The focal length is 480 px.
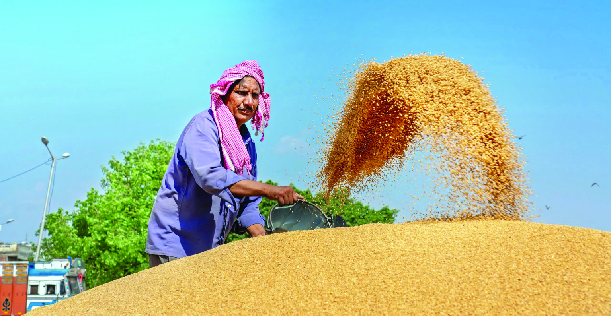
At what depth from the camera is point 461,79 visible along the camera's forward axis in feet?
14.5

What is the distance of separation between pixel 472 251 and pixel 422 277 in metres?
0.48

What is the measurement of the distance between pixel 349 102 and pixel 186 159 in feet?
7.22

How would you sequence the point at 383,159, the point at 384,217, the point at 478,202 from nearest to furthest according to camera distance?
the point at 478,202 < the point at 383,159 < the point at 384,217

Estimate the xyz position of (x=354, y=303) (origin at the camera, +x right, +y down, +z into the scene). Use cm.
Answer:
(23, 70, 232)

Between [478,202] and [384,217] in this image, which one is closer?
[478,202]

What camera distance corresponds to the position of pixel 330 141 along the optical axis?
15.9ft

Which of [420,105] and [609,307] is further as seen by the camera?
[420,105]

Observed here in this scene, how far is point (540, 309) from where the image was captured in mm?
2250

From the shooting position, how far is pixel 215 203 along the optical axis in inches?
128

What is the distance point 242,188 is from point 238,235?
9504mm

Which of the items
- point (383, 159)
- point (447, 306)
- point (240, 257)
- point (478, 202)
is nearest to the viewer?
point (447, 306)

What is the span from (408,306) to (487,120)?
241 centimetres

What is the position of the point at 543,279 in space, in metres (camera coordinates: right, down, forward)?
(1.23, 0.63, 2.50)

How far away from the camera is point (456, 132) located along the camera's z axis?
4.02 meters

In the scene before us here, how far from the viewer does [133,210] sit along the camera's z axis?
55.1ft

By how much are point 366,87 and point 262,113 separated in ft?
4.49

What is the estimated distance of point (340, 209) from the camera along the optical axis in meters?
4.62

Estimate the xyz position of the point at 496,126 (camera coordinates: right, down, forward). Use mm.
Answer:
(1635, -266, 4133)

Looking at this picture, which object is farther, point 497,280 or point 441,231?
point 441,231

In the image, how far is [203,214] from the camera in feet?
10.7

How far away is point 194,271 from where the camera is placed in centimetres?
286

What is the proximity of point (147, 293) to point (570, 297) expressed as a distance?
7.32 ft
